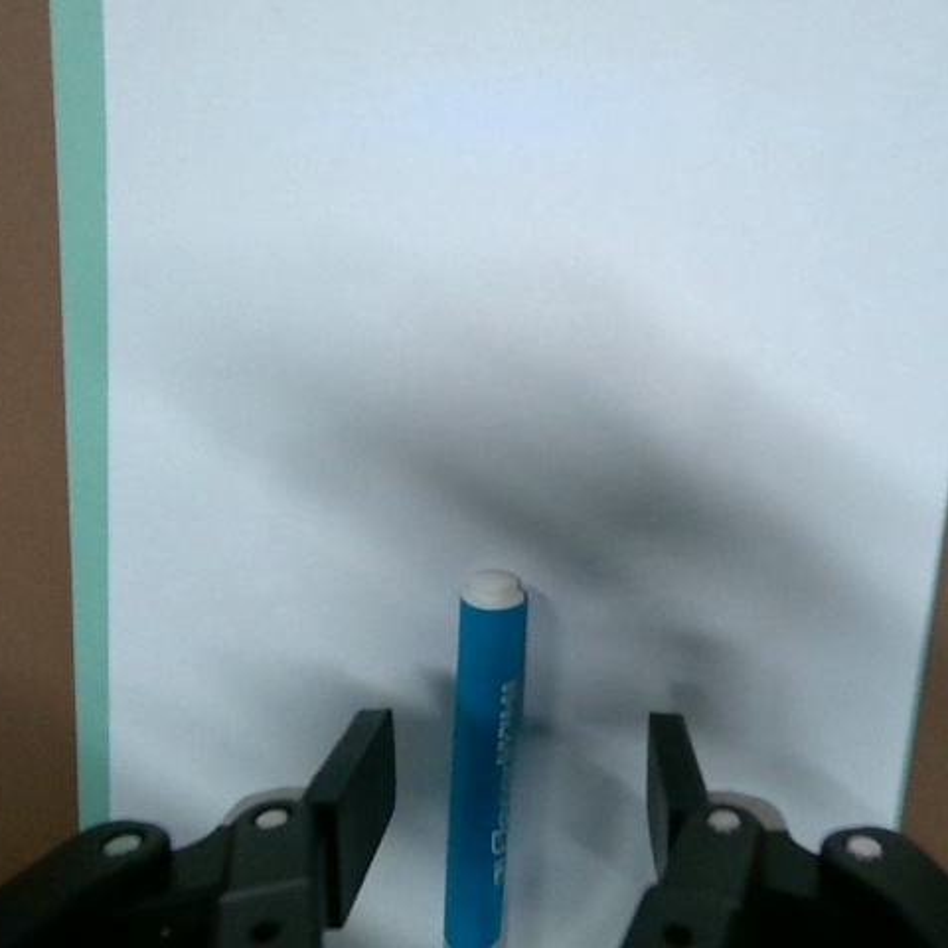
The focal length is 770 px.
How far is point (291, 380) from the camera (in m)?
0.189
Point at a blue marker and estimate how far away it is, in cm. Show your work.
Pixel: (484, 761)
Endpoints: (450, 758), (511, 761)
Apparent size = √((511 - 450)² + (761 - 758)²) = 61 px
True size ≈ 1.6 cm
Distance = focal length × true size / apparent size = 770 × 1.6 / 61 = 20.2 cm
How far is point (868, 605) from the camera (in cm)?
18.8
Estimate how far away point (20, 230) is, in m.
0.188
